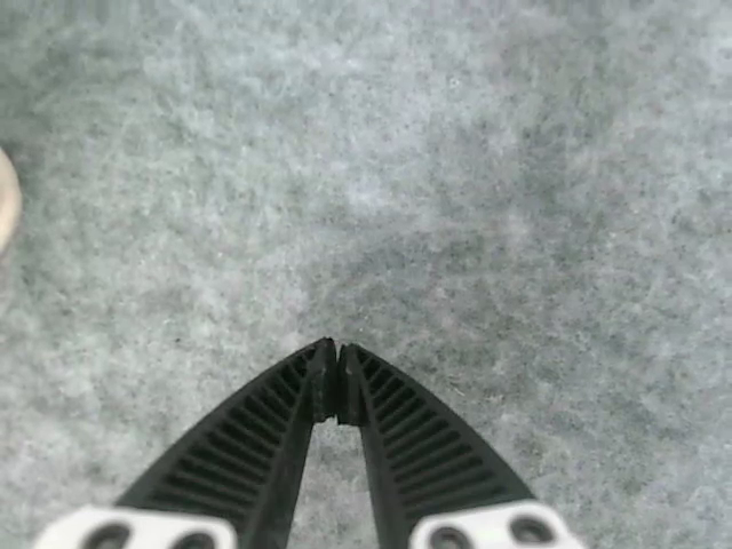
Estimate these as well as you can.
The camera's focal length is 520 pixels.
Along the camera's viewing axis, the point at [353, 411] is 4.5 in out.
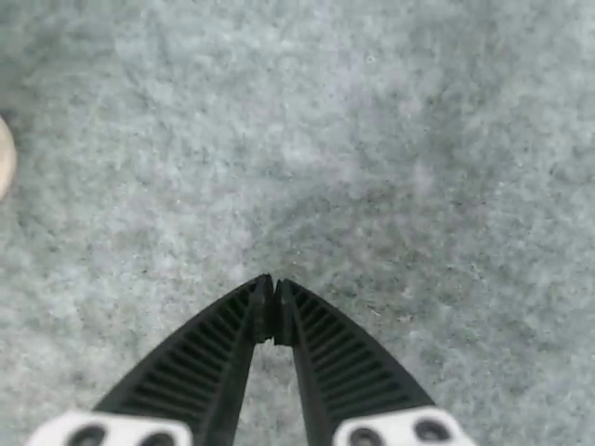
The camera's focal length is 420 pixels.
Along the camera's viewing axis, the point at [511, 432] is 5.8 in out.
